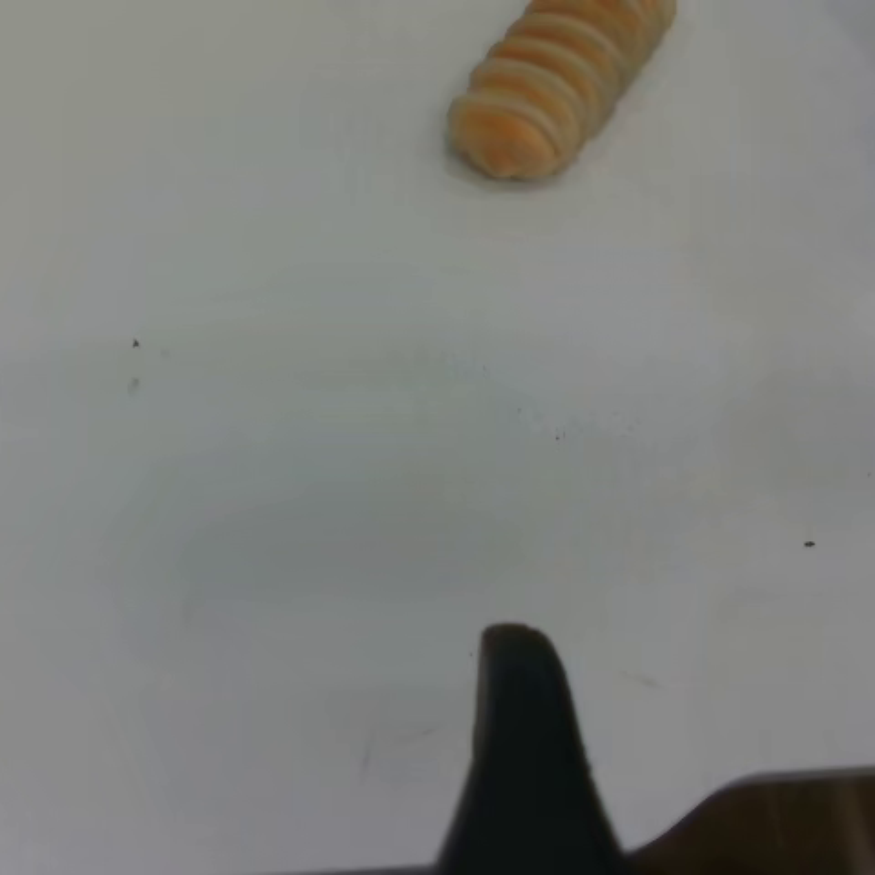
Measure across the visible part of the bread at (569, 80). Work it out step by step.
True size ≈ 6.1 cm
Endpoints: (507, 36), (611, 109)
Apparent size = √((611 − 507)² + (109 − 36)²) = 127 px
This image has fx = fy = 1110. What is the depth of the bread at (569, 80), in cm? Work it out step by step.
Depth = focal length × true size / apparent size = 1110 × 6.1 / 127 = 53.3 cm
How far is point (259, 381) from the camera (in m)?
0.49
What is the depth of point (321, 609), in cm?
44.5
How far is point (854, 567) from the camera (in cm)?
44.7
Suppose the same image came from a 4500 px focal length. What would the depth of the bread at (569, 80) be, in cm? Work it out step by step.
Depth = focal length × true size / apparent size = 4500 × 6.1 / 127 = 216.1 cm
